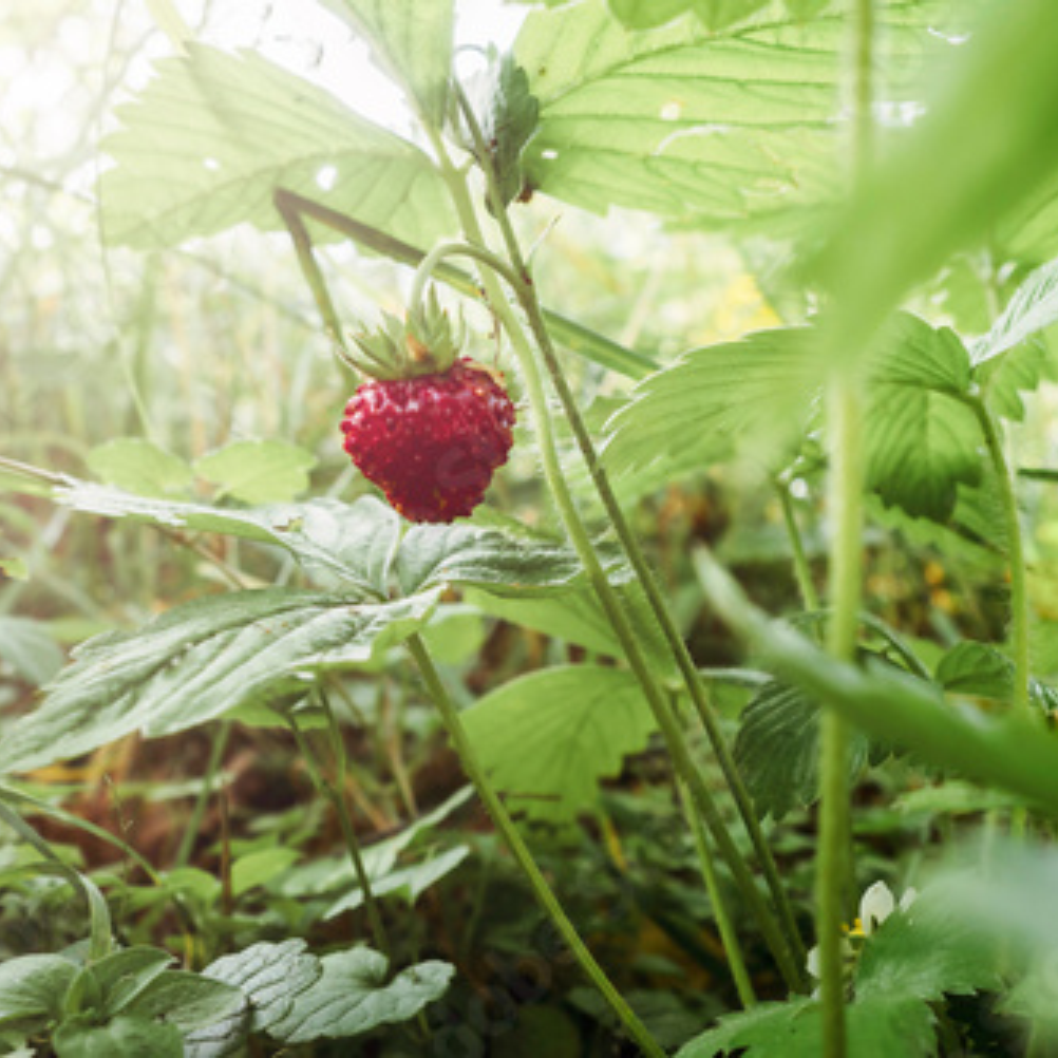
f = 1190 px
[request] How far does the leaf stem near (x=660, y=612) lie from the point of view of this shot? Use millimeters.
[reply] 106
[request] Not the length, the width: how wide is the red strawberry near (x=426, y=419)? Use millimeters.
[reply] 15
